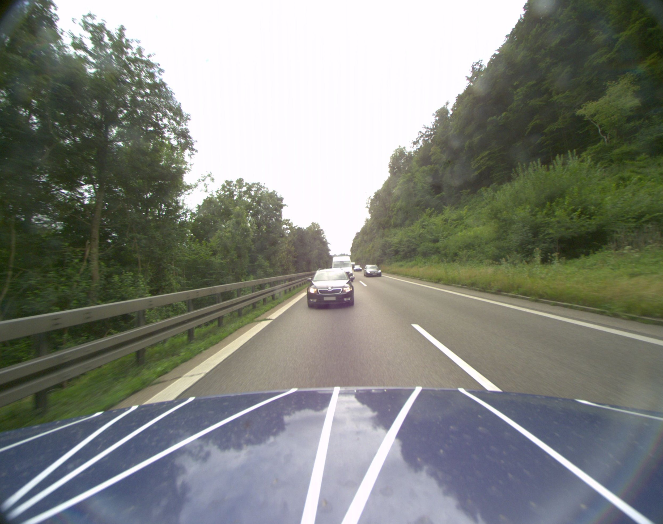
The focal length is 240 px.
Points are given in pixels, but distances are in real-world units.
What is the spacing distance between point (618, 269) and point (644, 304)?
17.3ft

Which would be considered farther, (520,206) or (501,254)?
(520,206)

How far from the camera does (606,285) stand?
784 centimetres

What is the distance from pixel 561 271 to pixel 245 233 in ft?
67.3

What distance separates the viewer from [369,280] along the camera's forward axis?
82.5 ft

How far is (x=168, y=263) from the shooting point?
11.3m

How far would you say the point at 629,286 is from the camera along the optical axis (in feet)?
22.8

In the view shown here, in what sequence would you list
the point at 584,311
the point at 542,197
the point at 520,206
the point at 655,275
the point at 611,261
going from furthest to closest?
the point at 520,206 > the point at 542,197 > the point at 611,261 > the point at 655,275 > the point at 584,311

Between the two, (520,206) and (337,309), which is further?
(520,206)

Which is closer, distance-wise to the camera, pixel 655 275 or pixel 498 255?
pixel 655 275

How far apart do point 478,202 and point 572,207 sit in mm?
40644

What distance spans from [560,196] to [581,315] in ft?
44.9

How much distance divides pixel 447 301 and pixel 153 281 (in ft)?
46.7

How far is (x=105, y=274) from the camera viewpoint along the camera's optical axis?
8.38m

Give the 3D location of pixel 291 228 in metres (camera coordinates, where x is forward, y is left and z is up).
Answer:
(48.26, 7.78, 6.62)

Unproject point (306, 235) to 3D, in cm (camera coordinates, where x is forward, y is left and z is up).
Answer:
(4930, 495, 535)

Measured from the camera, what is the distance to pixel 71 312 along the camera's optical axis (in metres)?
6.34

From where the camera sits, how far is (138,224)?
9.72 m

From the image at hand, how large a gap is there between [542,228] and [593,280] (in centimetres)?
857

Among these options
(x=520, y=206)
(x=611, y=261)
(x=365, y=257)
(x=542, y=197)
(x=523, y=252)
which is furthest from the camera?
(x=365, y=257)

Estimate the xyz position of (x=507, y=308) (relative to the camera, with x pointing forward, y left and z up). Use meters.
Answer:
(8.40, -6.28, -1.64)

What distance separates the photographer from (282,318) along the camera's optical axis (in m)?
8.06

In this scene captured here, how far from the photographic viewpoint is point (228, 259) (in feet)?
69.2
